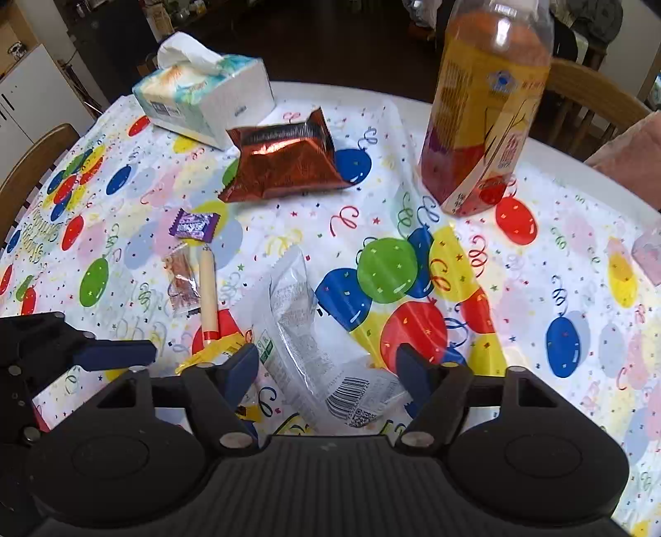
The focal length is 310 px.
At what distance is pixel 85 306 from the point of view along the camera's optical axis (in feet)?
0.77

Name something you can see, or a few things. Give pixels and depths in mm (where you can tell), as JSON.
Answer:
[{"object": "balloon-print cloth", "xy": [516, 289], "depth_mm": 196}, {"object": "bottle", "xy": [483, 108], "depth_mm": 136}, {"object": "clear bag", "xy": [305, 335]}]

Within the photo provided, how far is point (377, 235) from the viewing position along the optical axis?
0.745ft

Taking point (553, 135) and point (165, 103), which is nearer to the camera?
point (165, 103)

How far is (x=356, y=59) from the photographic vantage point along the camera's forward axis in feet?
5.07

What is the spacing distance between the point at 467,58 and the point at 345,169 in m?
0.15

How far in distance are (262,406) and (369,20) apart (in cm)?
277.0

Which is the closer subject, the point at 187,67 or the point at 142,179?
the point at 187,67

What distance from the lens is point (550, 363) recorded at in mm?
171

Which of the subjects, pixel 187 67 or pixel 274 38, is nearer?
pixel 187 67

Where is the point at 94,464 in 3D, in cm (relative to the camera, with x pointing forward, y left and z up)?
(3.8, 4.4, -3.6)

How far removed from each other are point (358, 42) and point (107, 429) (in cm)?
229.7

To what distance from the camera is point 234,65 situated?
0.24 meters

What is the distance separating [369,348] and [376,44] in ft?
7.08

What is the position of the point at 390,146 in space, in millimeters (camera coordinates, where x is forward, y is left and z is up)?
(247, -54, 112)

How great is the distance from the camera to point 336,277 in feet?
0.71

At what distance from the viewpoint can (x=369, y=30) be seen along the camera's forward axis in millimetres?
1750

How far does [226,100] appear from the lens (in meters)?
0.25
